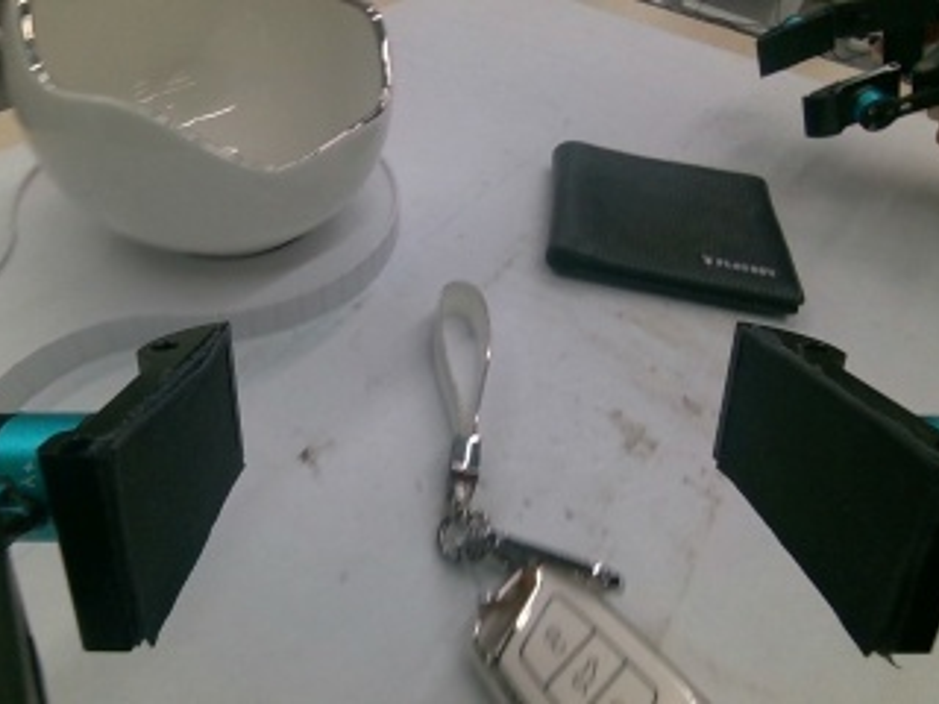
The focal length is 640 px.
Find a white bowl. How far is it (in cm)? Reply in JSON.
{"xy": [201, 107], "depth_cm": 29.1}
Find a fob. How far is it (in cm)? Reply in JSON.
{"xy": [561, 652], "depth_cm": 16.1}
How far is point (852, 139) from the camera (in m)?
0.42
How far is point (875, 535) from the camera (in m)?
0.07
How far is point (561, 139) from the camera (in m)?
0.38
